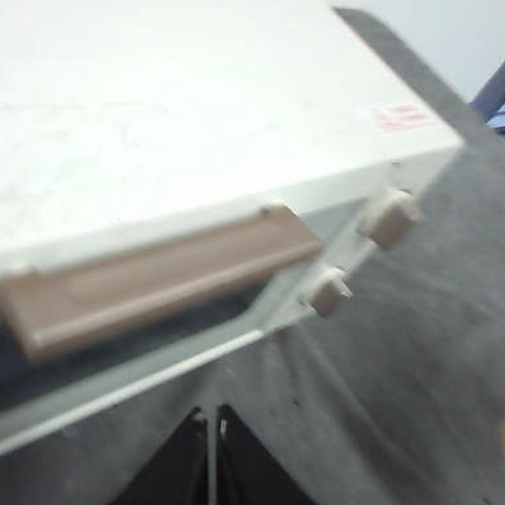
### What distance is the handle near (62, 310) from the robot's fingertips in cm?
7.0 cm

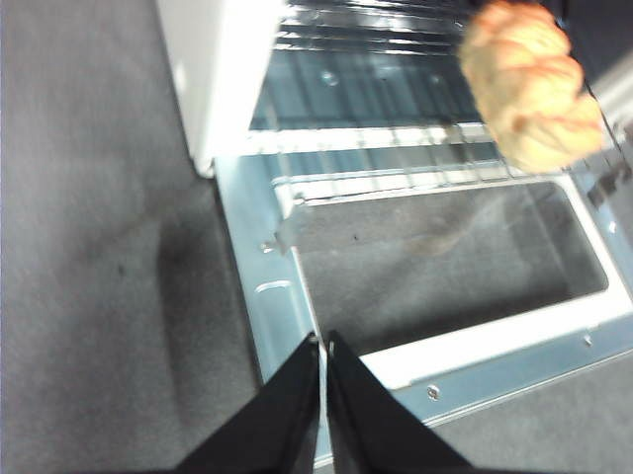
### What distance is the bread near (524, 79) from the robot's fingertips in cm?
19.3 cm

